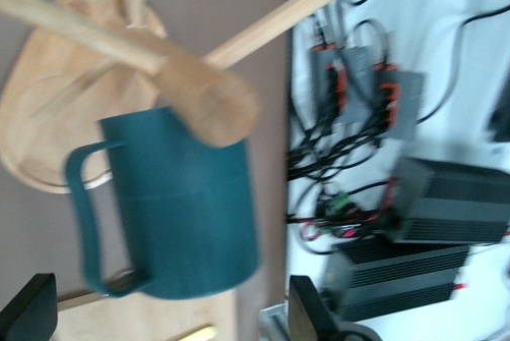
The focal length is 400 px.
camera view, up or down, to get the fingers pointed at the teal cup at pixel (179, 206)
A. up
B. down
A
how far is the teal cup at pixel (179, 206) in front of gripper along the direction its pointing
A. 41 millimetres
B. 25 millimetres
B
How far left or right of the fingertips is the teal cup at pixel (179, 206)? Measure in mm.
2 millimetres right.
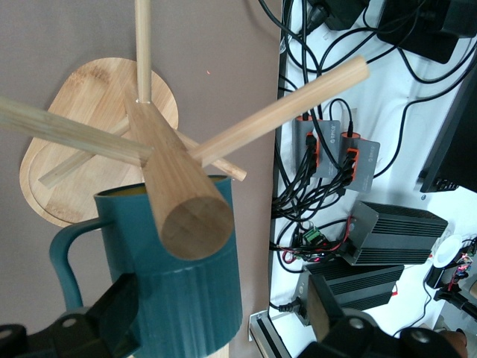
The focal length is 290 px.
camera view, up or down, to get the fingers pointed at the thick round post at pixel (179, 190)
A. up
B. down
A
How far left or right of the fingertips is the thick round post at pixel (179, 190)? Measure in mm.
9 millimetres left.
